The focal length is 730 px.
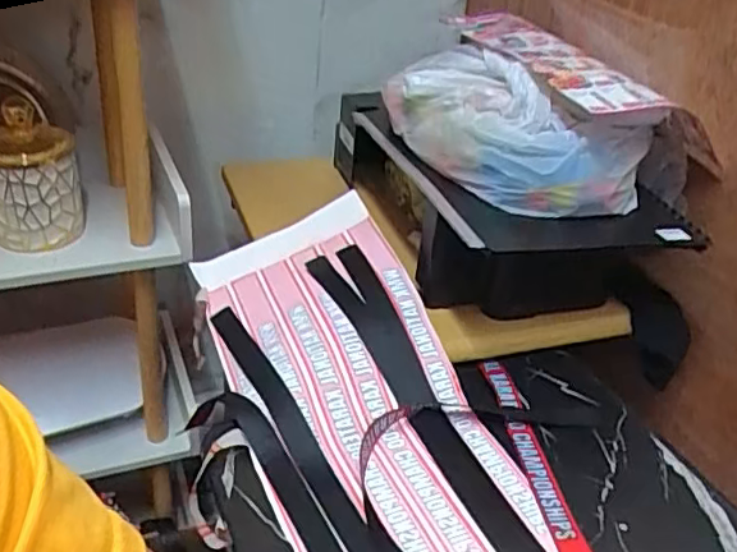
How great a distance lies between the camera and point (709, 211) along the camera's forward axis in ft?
2.65

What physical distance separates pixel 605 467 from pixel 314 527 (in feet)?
0.86

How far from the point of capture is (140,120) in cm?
78.0

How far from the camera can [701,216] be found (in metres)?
0.82

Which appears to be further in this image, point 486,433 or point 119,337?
point 119,337

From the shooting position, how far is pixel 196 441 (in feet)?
3.27

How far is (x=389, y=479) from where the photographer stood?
2.003 ft

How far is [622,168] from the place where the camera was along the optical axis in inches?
27.57

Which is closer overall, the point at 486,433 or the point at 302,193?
the point at 486,433

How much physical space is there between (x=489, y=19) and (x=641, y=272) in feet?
1.54

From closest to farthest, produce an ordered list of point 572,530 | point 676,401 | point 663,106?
point 572,530, point 663,106, point 676,401

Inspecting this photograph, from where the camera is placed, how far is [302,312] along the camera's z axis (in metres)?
0.74

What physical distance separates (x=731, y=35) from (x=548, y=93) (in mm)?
207

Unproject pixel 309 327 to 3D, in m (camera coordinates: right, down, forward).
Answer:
(-0.060, 0.052, 0.723)

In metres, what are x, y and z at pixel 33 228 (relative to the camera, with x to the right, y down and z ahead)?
(-0.387, -0.055, 0.820)

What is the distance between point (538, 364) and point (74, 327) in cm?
67.2

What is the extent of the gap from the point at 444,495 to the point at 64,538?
397 mm

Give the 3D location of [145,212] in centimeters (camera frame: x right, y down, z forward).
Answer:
(-26.4, -7.5, 84.5)

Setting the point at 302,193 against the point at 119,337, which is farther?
the point at 302,193

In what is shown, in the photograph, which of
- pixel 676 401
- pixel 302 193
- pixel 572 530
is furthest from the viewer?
pixel 302 193

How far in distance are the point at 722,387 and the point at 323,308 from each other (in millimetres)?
434

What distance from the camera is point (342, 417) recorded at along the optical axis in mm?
659

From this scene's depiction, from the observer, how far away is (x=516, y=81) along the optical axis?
2.549ft
